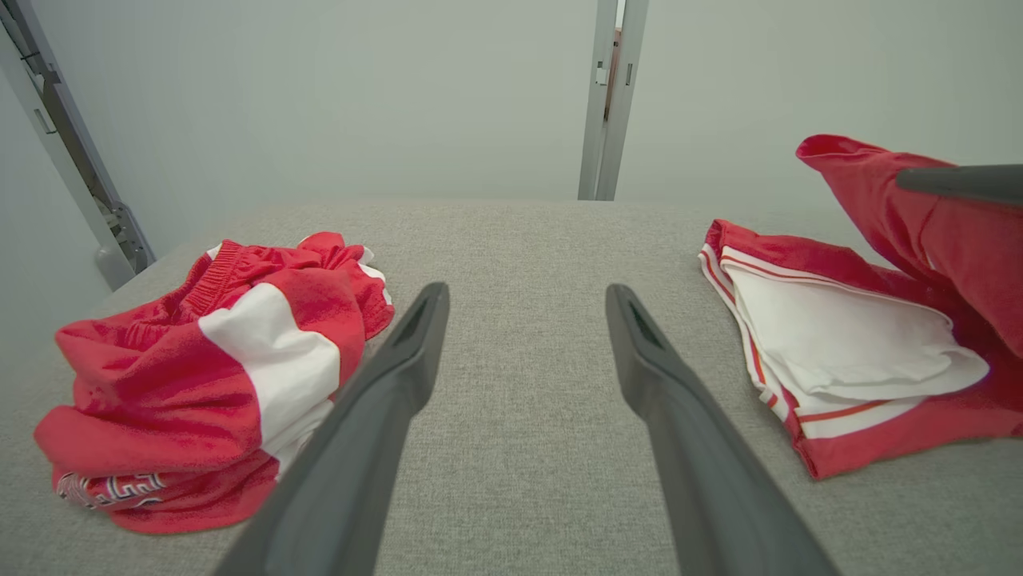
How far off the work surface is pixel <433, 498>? 0.0 centimeters
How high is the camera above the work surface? 20.8 centimeters
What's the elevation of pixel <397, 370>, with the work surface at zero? 14.5 centimeters
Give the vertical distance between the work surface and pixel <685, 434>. 14.4 centimeters
